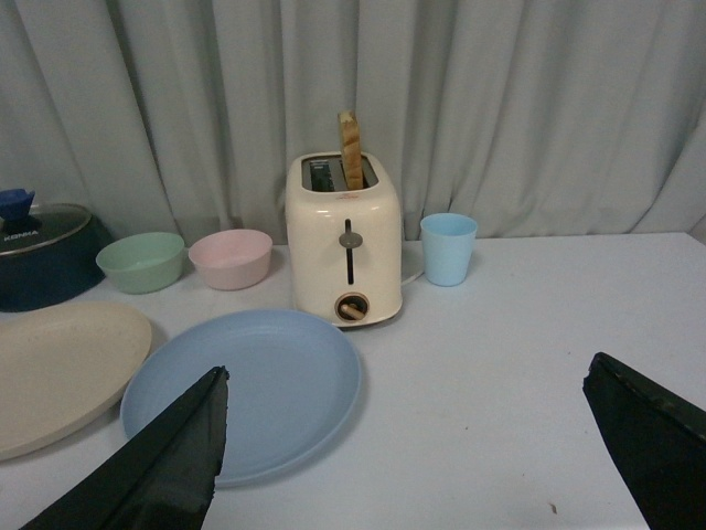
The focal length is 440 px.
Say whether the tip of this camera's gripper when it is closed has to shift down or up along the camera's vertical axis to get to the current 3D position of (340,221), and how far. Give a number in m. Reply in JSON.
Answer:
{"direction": "up", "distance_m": 0.074}

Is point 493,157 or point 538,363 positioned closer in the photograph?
point 538,363

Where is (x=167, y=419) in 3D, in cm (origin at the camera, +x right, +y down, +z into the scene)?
(-3.4, 2.7, 8.0)

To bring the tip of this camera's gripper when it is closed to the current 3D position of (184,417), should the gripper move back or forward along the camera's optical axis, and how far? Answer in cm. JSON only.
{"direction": "back", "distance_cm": 2.0}

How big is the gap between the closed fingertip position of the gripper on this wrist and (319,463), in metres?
0.316

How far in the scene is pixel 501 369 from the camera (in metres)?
0.478

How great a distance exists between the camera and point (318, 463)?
0.379m

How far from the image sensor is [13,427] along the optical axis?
1.365 feet

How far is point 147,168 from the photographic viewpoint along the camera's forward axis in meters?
0.642

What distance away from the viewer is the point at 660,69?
0.588 m

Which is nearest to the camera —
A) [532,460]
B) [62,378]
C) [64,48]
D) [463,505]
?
[463,505]

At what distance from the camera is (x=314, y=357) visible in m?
0.487

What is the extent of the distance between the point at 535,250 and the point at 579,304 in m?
0.146

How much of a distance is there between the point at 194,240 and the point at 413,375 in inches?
17.28

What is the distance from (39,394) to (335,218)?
1.177 feet

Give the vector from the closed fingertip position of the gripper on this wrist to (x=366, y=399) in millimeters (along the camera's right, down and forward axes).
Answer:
(6, 107, 342)

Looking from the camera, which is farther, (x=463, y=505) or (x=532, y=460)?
(x=532, y=460)

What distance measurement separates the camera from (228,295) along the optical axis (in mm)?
615

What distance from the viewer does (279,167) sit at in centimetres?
65.0

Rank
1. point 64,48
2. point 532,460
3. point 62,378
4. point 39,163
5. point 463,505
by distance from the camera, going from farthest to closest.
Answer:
point 39,163 → point 64,48 → point 62,378 → point 532,460 → point 463,505

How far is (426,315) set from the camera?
56.3 centimetres

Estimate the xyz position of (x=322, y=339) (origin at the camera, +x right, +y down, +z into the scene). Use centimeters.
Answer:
(-3.5, 7.8, 49.8)

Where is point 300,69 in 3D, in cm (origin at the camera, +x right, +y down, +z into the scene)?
(-6.8, -26.0, 56.5)

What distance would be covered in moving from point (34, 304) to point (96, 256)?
3.89 inches

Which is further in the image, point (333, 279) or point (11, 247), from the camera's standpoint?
point (11, 247)

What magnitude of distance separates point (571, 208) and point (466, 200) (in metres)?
0.178

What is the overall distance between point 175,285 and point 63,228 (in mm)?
166
